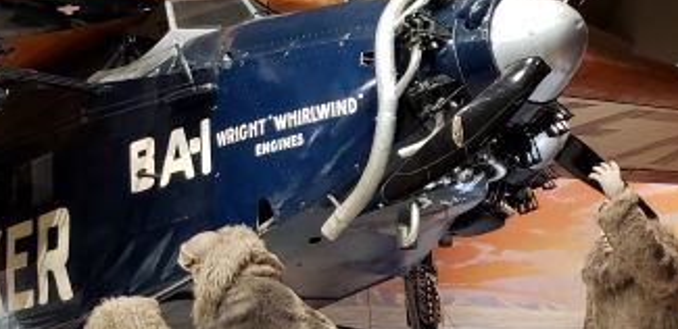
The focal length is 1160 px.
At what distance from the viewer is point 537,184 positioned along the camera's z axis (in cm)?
616

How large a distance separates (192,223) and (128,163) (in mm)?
624

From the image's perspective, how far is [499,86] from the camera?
4540 millimetres

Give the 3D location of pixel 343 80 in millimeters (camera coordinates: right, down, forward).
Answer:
(15, -363, 5056)

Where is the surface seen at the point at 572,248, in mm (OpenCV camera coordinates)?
(2145, 785, 10867)

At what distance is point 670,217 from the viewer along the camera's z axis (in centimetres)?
1052

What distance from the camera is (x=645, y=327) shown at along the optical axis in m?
3.95

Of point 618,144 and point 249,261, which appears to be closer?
point 249,261

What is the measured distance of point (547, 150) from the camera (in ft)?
18.8

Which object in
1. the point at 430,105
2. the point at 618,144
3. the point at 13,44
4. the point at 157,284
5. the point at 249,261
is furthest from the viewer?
the point at 618,144

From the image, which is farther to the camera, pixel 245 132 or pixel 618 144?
pixel 618 144

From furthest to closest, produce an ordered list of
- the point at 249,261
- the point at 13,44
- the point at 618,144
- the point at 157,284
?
1. the point at 618,144
2. the point at 13,44
3. the point at 157,284
4. the point at 249,261

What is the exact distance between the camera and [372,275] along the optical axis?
6.03 metres

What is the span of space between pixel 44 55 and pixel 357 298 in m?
5.90

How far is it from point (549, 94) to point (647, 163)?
5926 millimetres

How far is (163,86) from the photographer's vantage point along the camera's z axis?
5.86 m

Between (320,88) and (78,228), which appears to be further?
(78,228)

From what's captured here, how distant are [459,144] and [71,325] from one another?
2554mm

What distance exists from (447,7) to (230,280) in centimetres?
186

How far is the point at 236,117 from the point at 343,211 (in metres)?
0.84

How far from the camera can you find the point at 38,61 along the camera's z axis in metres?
7.54

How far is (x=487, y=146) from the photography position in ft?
16.3

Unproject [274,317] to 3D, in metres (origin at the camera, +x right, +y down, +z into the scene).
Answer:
(-0.19, 0.46, 3.45)
